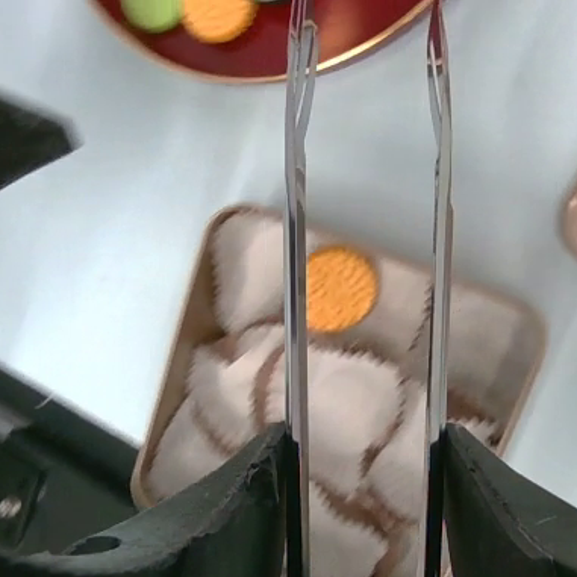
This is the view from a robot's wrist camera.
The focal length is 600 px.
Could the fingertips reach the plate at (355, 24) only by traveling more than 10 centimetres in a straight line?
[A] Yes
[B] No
[A] Yes
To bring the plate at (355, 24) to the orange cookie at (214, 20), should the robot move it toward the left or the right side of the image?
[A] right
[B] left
[B] left
